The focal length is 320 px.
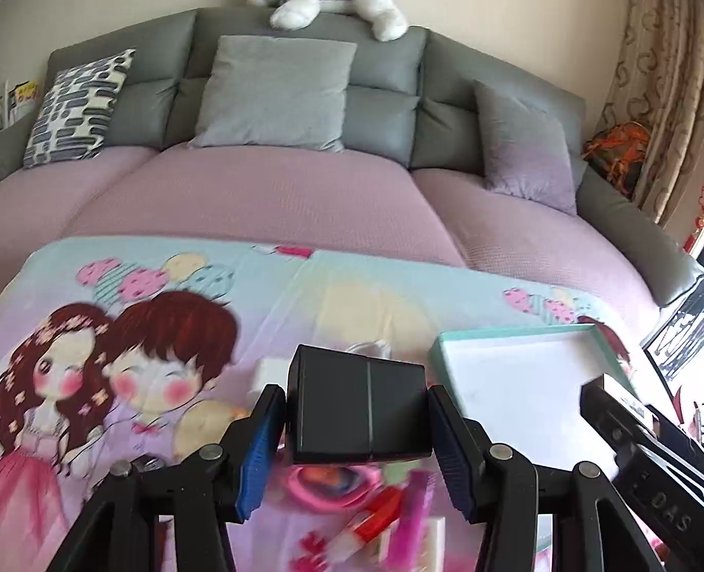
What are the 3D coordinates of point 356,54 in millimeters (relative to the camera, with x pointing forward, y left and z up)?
(803, -13, 736)

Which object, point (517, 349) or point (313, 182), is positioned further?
point (313, 182)

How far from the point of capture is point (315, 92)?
72.5 centimetres

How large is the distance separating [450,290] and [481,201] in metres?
0.44

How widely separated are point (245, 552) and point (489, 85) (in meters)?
1.22

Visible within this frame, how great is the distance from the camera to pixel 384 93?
87.9cm

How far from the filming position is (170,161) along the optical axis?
622 millimetres

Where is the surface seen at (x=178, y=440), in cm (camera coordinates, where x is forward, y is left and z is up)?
(20.7, 14.2, -12.3)

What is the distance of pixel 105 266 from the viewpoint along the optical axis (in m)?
0.32

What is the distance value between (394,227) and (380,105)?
1.852ft

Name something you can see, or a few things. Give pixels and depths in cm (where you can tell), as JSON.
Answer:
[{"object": "black box", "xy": [358, 410], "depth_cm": 10.0}, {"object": "red glue tube", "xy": [364, 529], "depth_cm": 17.0}, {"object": "pink stick", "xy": [405, 523], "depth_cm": 16.8}, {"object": "cartoon-print cloth", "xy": [70, 347]}, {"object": "tray", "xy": [517, 374], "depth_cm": 31.8}, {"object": "pink ring toy", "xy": [332, 481]}]

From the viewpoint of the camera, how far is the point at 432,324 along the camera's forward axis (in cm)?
35.9

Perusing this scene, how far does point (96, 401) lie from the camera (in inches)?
7.96

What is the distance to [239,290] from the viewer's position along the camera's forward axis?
34.2 cm

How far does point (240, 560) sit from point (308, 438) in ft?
0.54

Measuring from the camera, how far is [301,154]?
718 mm

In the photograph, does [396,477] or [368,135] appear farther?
[368,135]

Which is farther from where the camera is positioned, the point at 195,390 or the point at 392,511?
the point at 195,390
